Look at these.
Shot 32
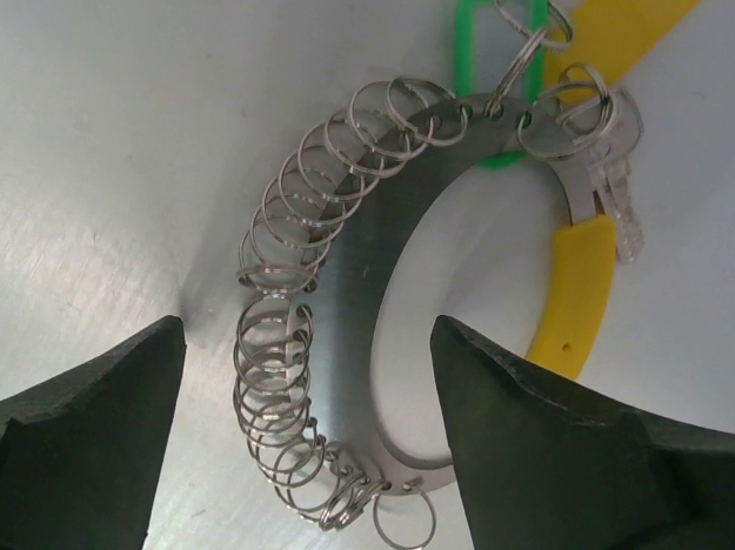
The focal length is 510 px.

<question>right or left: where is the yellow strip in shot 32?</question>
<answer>right</answer>
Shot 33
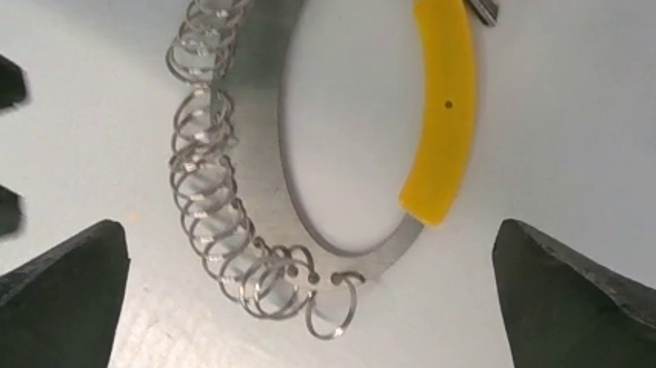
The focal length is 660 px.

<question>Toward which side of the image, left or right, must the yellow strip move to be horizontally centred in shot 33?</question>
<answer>left</answer>
